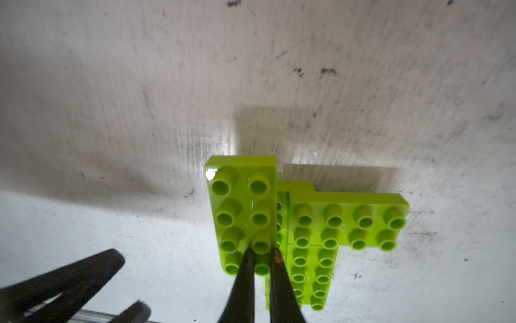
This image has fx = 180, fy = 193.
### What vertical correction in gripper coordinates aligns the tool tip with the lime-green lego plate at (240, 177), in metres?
0.043 metres up

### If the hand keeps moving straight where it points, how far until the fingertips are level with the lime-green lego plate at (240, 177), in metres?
About 0.008 metres

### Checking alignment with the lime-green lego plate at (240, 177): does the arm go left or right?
Left

